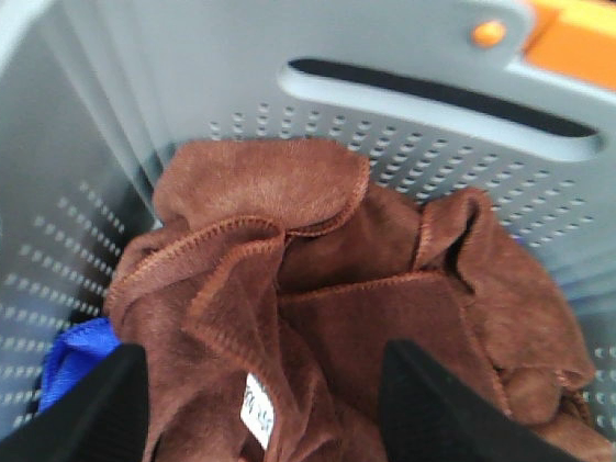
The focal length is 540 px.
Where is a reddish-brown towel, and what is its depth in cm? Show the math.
Pixel: (353, 319)
Opposite edges: (116, 333), (580, 333)
Size in the image = 580 - 116 = 464 px
Physical size: about 20.0 cm
Distance = focal length * physical size / size in the image = 540 * 20.0 / 464 = 23.3 cm
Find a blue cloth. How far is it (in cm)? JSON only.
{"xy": [73, 358], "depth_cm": 23.1}
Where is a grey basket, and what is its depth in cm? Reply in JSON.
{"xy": [88, 98], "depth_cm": 18.0}
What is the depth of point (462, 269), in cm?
24.6
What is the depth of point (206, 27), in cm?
16.9
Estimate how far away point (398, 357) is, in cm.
10.7
